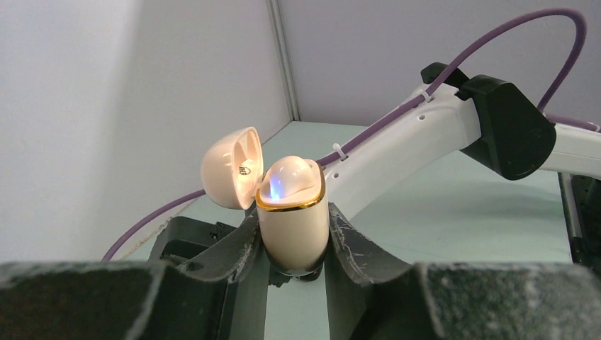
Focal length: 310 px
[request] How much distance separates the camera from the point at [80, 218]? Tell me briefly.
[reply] Approximately 542mm.
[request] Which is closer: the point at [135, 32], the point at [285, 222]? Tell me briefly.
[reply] The point at [285, 222] is in front.
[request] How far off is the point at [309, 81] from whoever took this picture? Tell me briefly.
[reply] Looks like 982mm.
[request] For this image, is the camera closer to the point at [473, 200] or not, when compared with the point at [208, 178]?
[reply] no
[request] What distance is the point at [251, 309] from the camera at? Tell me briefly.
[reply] It's about 86mm away.
